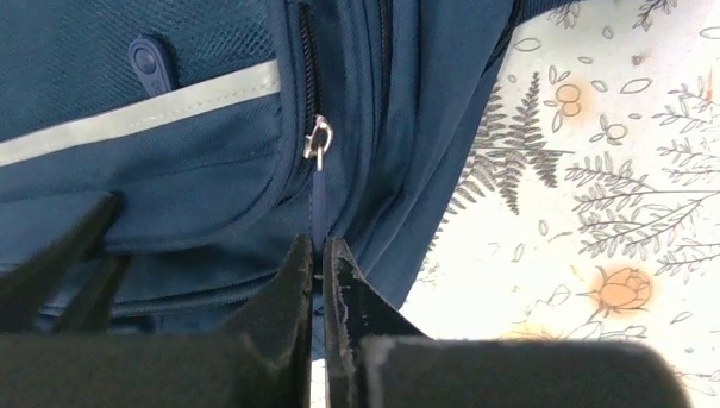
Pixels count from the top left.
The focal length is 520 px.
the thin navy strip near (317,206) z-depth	17.0 centimeters
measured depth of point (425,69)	19.6 centimeters
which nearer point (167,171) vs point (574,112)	Point (167,171)
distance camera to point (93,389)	3.2 centimeters
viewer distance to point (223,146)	17.1 centimeters
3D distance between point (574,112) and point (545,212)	4.4 centimeters
